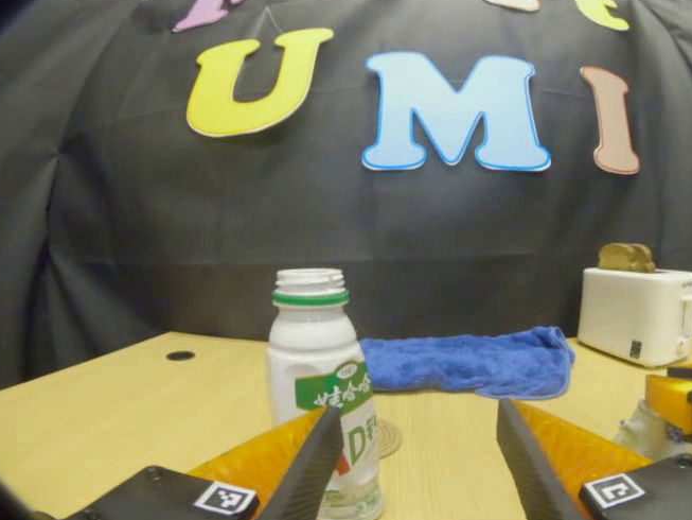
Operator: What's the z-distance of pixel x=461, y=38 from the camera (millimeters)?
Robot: 587 mm.
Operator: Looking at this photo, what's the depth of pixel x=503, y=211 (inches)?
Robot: Around 23.7 in.
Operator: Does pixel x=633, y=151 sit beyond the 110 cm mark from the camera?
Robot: No.
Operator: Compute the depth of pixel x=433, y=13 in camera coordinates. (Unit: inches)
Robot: About 23.3 in from the camera.
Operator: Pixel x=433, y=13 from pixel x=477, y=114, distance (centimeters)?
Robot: Estimated: 34.6 cm.
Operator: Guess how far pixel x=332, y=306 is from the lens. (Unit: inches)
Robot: Looks like 7.1 in.
